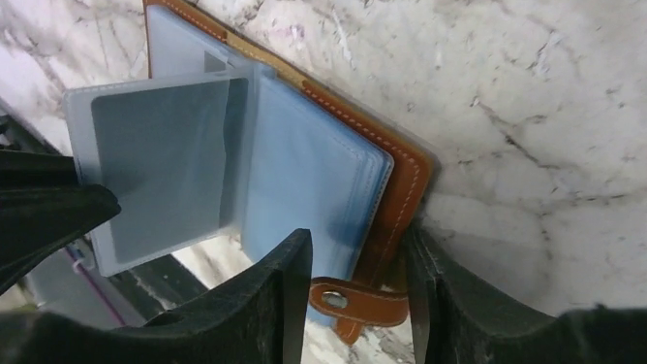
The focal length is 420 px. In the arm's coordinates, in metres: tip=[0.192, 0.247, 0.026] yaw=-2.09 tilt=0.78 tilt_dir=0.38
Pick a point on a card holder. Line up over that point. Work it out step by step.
Card holder: pixel (319, 156)
Where the gripper would land: (360, 235)
Error right in the picture ≈ -0.019 m
Error up in the picture ≈ 0.026 m
Picture right, in the arm's axes = (cos(yaw), sin(yaw)) = (cos(-2.09), sin(-2.09)) = (-0.496, -0.868)
Picture up, in the arm's axes = (-sin(yaw), cos(yaw)) = (0.868, -0.496)
Move = error right · picture right + error up · picture up = -0.019 · (-0.496, -0.868) + 0.026 · (0.868, -0.496) = (0.032, 0.004) m
New position = tip + move = (0.192, 0.247) + (0.032, 0.004) = (0.224, 0.251) m
Length of the move = √(0.032² + 0.004²) = 0.032 m
Lined up already (within 0.02 m)? 0.032 ≥ 0.02, so no
